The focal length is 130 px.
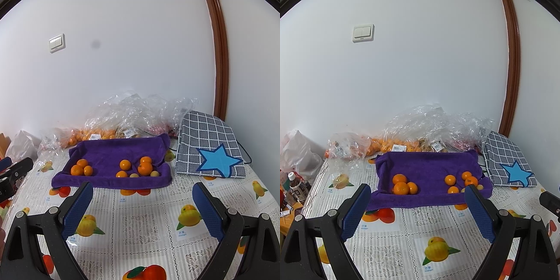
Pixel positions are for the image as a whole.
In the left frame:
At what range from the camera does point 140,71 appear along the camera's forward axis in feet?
1.818

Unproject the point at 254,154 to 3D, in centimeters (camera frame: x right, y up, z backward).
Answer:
(48.1, -5.3, -40.4)

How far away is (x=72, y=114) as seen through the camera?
620mm

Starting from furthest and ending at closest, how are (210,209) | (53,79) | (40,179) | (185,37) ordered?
(53,79)
(185,37)
(40,179)
(210,209)

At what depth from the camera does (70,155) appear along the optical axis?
464 mm

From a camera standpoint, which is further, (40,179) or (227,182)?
(40,179)

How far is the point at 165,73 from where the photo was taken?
0.565 metres

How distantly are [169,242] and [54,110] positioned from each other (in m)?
0.751

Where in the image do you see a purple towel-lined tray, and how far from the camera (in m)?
(108, 151), 0.508 m

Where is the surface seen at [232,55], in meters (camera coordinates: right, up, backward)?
(0.438, 0.417, -0.424)

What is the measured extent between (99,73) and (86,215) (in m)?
0.564

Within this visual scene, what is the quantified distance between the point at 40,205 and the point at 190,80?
0.806 meters

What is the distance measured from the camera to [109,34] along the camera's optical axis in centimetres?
45.0

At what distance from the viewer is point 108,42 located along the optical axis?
18.52 inches

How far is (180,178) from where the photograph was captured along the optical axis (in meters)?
0.359

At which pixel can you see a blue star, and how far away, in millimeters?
[218, 161], 366 millimeters

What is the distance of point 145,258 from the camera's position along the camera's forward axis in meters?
0.181

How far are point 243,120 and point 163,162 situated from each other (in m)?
0.437

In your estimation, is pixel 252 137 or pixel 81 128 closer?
pixel 252 137
